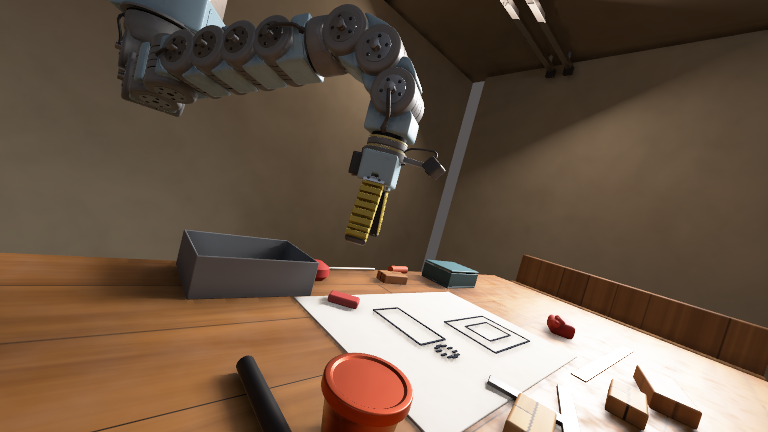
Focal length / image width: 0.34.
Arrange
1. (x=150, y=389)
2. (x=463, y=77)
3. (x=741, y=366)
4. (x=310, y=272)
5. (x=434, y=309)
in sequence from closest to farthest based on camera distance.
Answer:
(x=150, y=389) < (x=310, y=272) < (x=434, y=309) < (x=741, y=366) < (x=463, y=77)

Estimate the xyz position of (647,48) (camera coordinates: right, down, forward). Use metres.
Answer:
(1.927, -1.225, 2.075)

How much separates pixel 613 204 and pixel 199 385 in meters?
2.590

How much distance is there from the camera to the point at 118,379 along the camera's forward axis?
0.223 metres

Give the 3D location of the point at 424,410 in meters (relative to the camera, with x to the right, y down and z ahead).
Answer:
(0.039, 0.189, 0.276)

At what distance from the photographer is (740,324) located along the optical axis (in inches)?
44.06

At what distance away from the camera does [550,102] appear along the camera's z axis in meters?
2.500

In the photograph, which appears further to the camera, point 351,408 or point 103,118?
point 103,118

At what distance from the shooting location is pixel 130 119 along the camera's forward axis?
1478 mm

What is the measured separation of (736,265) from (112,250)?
3.479 meters

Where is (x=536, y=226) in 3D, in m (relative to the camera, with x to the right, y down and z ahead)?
(1.300, 0.090, 2.419)

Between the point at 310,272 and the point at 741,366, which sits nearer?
the point at 310,272

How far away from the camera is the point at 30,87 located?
4.109 feet

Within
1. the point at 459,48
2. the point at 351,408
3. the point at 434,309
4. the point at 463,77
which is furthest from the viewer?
the point at 463,77

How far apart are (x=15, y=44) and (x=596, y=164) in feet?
11.014

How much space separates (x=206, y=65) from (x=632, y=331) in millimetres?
1305

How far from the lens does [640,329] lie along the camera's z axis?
129.2cm

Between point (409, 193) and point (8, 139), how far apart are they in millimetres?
2542

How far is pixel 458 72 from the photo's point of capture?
9.893ft

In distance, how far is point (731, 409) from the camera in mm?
484

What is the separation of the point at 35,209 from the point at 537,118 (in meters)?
3.372

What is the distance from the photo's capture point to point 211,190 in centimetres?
178.0

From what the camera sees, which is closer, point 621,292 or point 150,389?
point 150,389
